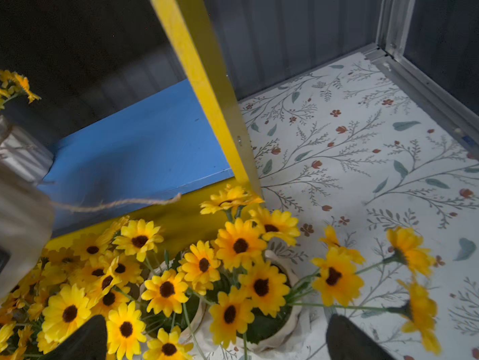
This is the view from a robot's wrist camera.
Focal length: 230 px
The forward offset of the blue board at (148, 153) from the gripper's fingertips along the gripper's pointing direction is 21.4 cm.
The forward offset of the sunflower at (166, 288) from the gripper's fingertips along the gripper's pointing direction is 7.8 cm.
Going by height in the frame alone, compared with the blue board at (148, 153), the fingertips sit lower.
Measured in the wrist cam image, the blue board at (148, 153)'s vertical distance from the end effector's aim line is 0.9 cm up.
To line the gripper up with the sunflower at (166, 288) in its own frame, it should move 4.7 cm left and 6.1 cm down.
